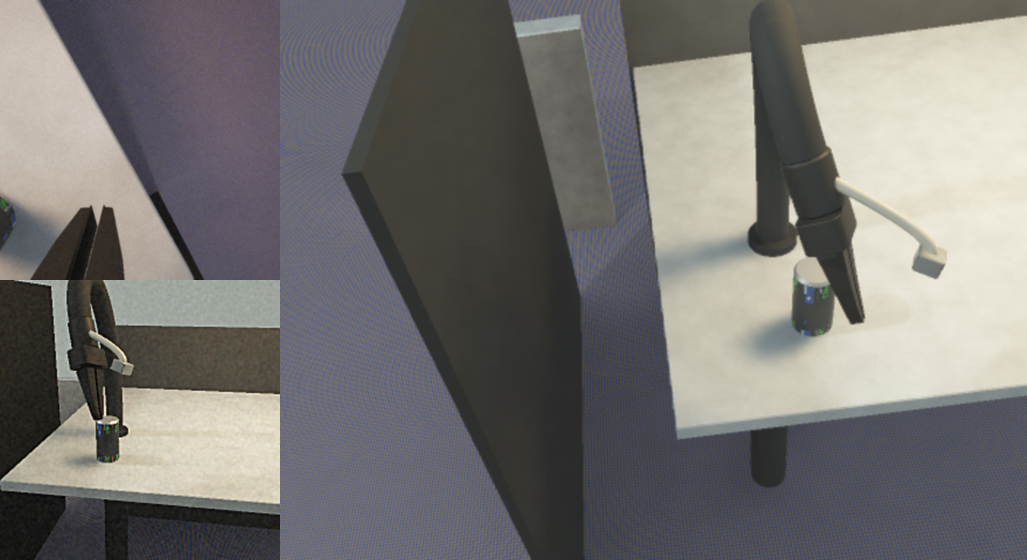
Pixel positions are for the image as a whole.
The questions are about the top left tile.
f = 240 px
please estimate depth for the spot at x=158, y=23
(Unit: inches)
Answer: ~40.7 inches.
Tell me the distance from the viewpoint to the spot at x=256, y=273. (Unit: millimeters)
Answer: ~1447 millimeters.
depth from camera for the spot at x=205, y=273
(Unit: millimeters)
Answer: ~1382 millimeters.
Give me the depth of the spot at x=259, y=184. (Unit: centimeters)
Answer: ~130.1 centimeters.
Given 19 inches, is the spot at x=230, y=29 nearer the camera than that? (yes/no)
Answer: No.
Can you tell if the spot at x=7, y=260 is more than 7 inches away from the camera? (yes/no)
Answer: Yes.
